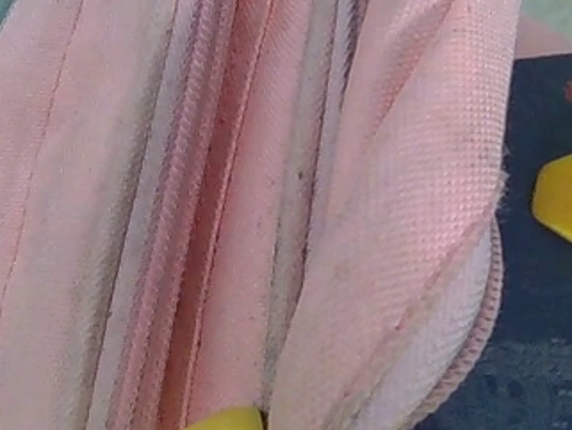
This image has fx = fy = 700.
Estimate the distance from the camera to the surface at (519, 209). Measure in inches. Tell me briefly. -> It's about 7.8 in away.
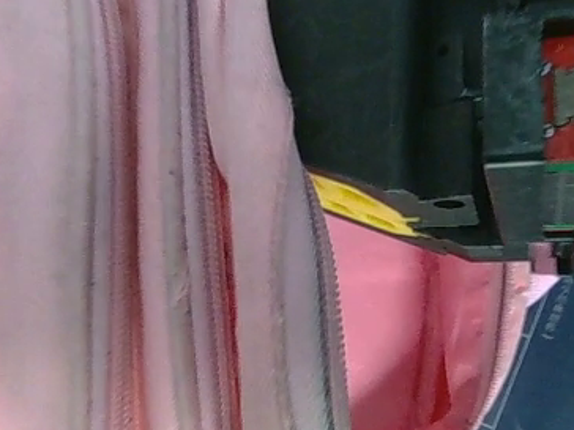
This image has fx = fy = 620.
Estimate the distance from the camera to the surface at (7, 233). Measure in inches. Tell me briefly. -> It's about 5.7 in away.
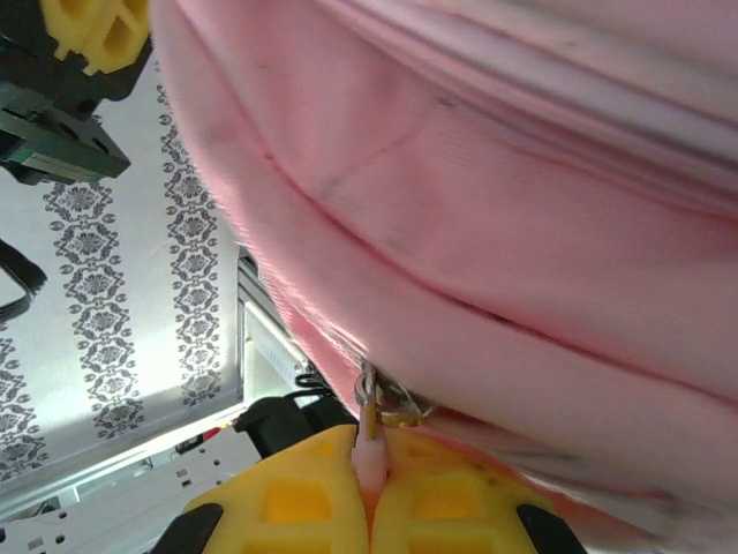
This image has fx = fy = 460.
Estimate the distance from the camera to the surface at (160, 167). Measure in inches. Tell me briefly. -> It's about 22.6 in away.
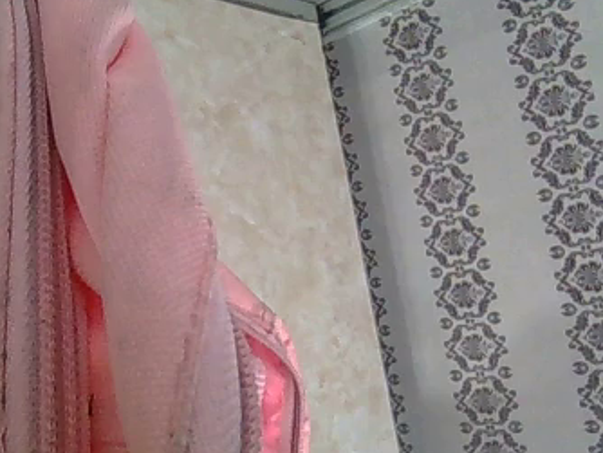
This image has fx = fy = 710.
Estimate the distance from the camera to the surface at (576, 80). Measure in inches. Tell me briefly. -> It's about 29.4 in away.
